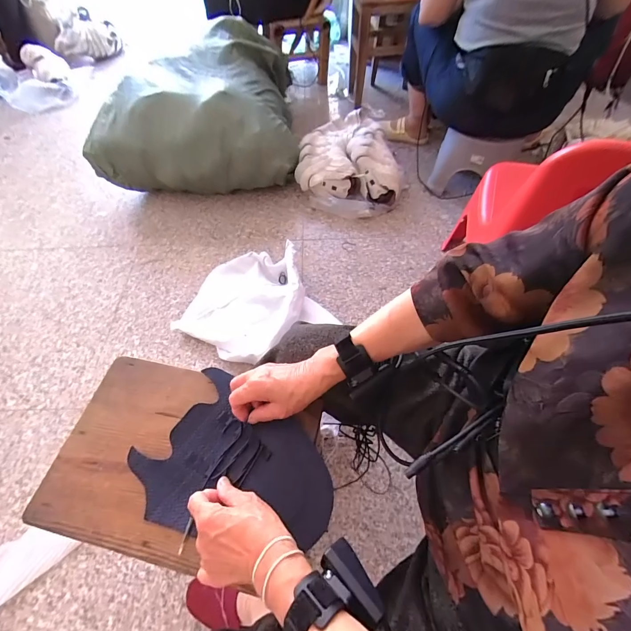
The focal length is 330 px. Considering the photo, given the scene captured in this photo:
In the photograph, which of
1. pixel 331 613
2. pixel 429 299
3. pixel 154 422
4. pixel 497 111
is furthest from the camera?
pixel 497 111

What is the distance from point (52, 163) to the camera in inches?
57.14

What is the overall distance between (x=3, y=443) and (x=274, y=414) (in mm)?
876

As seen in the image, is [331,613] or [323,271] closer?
[331,613]

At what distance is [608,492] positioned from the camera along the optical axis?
7.89 inches

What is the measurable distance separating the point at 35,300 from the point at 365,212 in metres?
1.147

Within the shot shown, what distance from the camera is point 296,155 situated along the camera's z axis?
1.242 metres

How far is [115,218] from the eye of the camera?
1.267m

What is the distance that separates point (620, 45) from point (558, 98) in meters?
0.796

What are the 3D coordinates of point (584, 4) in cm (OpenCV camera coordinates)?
(70.8, -81.8, 86.5)

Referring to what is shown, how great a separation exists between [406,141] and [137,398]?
1493mm

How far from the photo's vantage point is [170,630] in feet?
2.082

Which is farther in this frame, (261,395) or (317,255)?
(317,255)

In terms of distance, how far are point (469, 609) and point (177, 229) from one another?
127.1cm

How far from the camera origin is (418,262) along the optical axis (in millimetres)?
1113

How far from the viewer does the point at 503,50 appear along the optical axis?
958mm

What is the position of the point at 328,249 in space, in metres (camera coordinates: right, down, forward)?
(0.046, -0.230, 1.154)

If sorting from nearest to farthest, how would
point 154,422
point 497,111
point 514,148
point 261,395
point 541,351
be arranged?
point 541,351, point 261,395, point 154,422, point 497,111, point 514,148

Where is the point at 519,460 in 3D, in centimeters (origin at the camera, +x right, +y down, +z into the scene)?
(15.2, 10.9, 24.6)

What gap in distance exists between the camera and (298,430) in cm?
44.7

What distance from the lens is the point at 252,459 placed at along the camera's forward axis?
420 millimetres

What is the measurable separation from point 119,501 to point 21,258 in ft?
3.887

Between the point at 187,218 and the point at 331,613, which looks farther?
the point at 187,218
